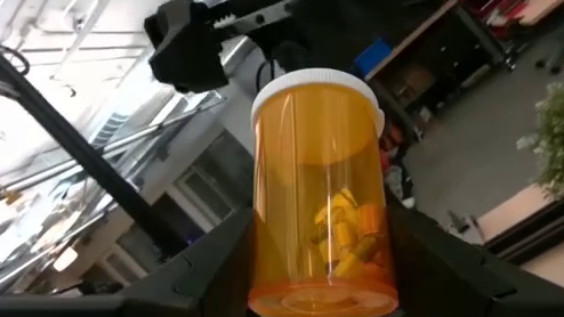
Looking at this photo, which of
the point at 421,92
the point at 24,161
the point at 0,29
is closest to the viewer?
the point at 0,29

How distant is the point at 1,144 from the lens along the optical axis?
3355mm

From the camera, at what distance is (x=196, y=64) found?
22.0cm

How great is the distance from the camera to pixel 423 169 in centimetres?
347.6

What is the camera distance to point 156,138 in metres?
5.27

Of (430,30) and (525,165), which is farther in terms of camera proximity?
(430,30)

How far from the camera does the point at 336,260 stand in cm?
8.6

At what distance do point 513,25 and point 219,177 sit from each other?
406.2cm

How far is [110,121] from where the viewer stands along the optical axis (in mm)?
4434

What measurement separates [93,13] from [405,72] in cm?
333.6

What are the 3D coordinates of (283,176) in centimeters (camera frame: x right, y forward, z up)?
(0.0, 9.9, -0.5)

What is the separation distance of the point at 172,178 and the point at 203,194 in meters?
0.49

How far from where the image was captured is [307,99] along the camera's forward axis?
10.6 cm

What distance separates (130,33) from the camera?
384.8 centimetres

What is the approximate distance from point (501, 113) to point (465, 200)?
1.14 metres

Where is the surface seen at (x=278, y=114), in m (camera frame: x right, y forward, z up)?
(-0.001, 0.109, 0.013)

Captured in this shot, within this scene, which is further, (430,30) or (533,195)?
(430,30)

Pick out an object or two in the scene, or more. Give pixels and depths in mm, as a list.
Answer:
- held bottle [319, 206]: 92 mm
